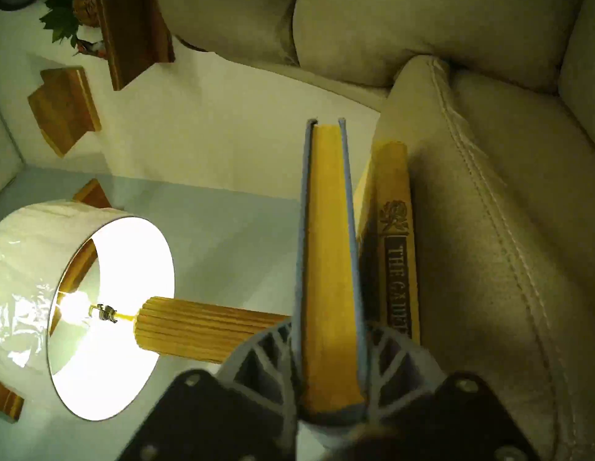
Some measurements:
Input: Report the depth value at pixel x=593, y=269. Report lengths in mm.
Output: 150 millimeters
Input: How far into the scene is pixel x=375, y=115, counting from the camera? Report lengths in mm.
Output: 1054 millimeters
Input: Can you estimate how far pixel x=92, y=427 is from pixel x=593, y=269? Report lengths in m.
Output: 1.164 meters
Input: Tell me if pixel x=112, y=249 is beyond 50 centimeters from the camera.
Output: yep
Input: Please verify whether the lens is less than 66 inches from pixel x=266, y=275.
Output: yep
